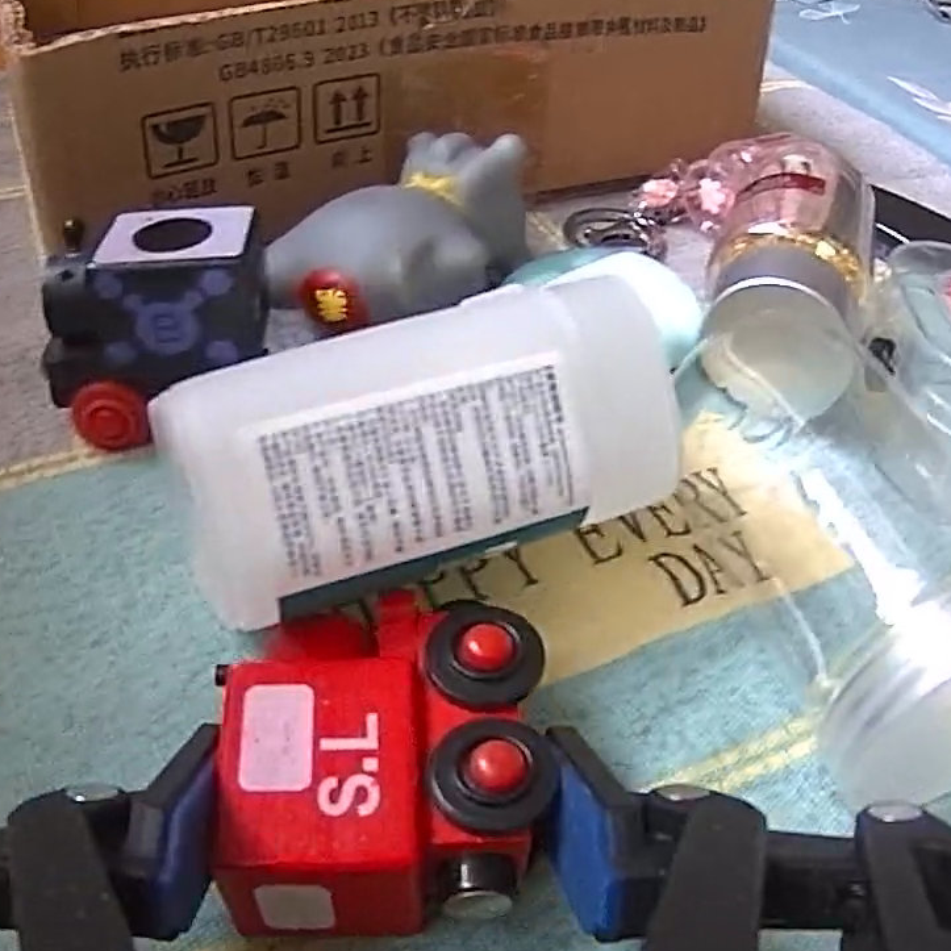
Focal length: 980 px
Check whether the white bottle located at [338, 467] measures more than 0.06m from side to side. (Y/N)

N.

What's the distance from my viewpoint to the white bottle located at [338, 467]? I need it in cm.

The camera is 15.0cm from the white bottle located at [338, 467].

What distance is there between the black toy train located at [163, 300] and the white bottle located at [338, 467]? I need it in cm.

Around 7.3cm.

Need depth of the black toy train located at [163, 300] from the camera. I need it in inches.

7.8in.

